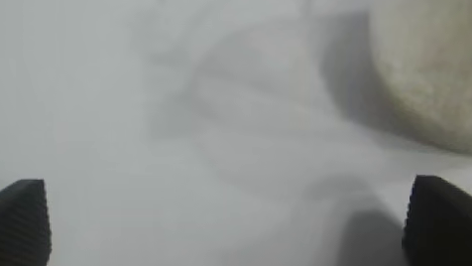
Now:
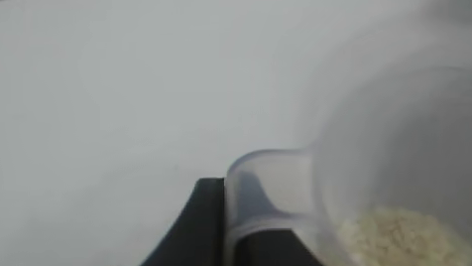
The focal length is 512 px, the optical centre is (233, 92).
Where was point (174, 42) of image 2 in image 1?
out of view
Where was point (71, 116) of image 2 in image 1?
out of view
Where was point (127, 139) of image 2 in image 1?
out of view
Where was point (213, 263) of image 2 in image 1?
on the gripper
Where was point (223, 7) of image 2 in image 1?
out of view
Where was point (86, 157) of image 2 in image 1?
out of view
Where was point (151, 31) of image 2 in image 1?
out of view
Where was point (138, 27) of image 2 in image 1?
out of view
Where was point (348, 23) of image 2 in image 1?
out of view
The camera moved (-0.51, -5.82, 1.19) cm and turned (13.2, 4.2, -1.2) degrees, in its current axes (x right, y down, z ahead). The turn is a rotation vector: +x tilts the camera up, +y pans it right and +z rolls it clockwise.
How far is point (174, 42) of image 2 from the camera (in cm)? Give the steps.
Match in image 1: out of view, so can't triangulate
Depth by eye ~ 30.6 cm
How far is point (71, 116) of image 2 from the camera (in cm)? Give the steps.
Match in image 1: out of view, so can't triangulate
Depth by eye ~ 26.6 cm
